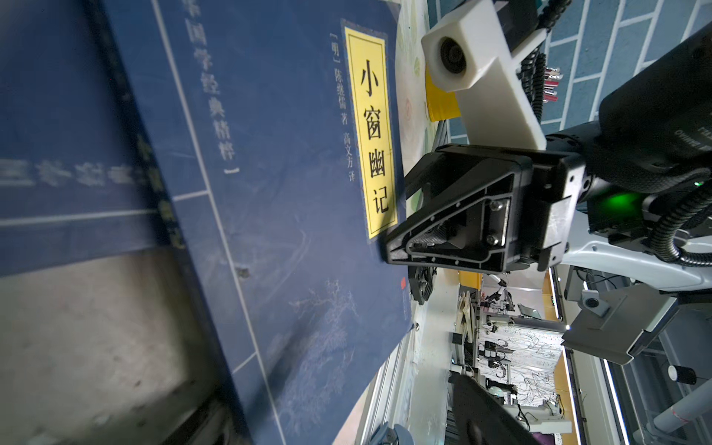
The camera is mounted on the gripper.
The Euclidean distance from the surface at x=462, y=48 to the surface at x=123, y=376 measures 170 mm.
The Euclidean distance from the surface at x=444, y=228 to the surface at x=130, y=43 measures 158 mm.
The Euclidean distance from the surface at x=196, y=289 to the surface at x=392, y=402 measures 257 mm.
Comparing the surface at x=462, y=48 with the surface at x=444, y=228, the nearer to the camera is the surface at x=462, y=48.
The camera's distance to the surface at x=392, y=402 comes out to 263 mm.
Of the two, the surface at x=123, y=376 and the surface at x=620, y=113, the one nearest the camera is the surface at x=123, y=376.
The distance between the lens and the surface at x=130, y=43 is 56 mm.
